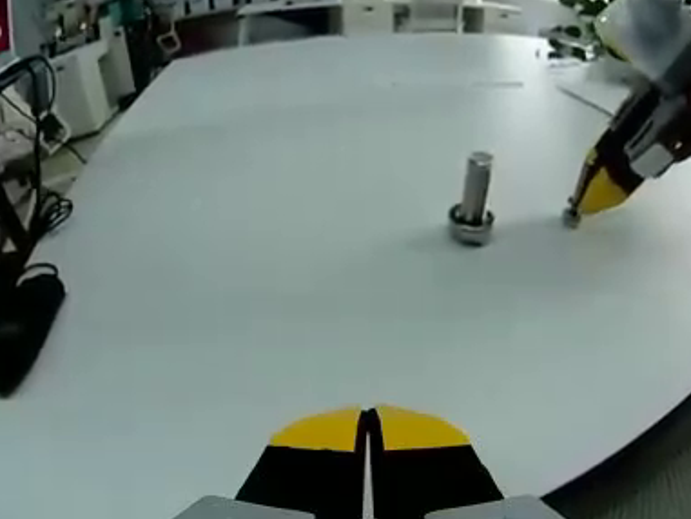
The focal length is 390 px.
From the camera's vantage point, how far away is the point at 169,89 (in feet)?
2.268

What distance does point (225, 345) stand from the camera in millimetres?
223

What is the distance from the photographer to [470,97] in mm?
543

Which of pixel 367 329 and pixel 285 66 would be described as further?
pixel 285 66

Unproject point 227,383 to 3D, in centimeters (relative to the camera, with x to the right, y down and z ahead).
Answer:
(-6.7, 7.1, 20.4)

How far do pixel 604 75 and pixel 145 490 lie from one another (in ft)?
3.683

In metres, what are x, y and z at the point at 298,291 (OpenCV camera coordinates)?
(-0.032, 0.021, 0.256)

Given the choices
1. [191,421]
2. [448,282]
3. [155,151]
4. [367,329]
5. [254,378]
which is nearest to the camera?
[191,421]

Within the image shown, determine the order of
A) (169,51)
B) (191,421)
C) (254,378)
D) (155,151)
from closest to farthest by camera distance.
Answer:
(191,421) → (254,378) → (155,151) → (169,51)

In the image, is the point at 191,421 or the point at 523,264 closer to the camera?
the point at 191,421

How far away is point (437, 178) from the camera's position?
1.167 feet

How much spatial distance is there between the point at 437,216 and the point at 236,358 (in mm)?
193

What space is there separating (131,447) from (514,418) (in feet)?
0.682

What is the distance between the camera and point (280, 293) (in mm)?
255

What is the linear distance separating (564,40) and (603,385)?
2.912 ft

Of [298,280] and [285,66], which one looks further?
[285,66]

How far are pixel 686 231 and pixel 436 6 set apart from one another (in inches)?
119.11

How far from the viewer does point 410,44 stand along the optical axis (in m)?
0.887

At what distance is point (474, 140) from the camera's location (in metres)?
0.421

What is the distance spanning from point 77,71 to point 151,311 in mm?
3318

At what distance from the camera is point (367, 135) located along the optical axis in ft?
1.438

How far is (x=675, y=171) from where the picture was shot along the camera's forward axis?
1.215ft

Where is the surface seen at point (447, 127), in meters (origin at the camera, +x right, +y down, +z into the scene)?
(0.127, -0.165, 0.451)
